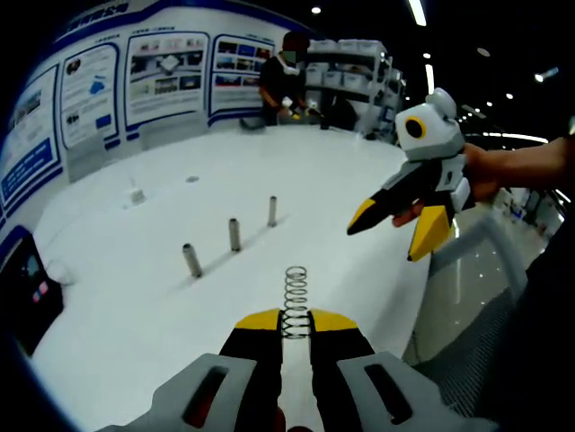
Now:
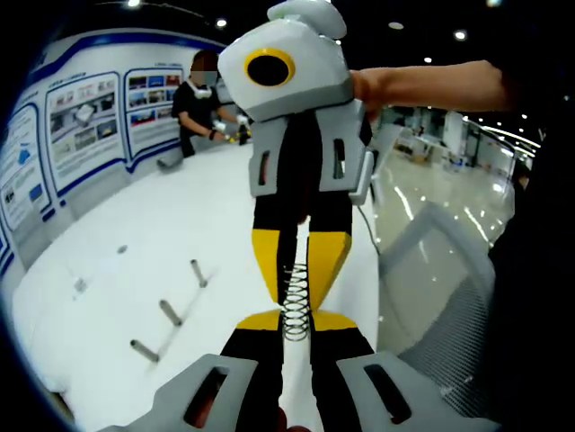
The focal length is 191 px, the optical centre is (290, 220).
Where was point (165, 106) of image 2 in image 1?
[252, 75]
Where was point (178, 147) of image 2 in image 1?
[258, 116]
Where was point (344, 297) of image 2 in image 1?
[397, 275]
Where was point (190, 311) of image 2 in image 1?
[251, 243]
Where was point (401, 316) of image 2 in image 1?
[438, 312]
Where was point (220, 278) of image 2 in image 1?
[290, 224]
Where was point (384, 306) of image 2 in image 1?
[426, 299]
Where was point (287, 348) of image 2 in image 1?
[336, 300]
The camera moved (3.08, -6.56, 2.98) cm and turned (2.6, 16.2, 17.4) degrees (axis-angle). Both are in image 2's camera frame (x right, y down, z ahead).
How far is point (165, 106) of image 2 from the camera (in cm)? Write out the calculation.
In image 1: (252, 75)
Lens distortion: too large to triangulate
Depth ≈ 172.0 cm
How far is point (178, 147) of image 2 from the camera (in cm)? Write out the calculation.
In image 1: (258, 116)
Lens distortion: too large to triangulate
Depth ≈ 217.0 cm
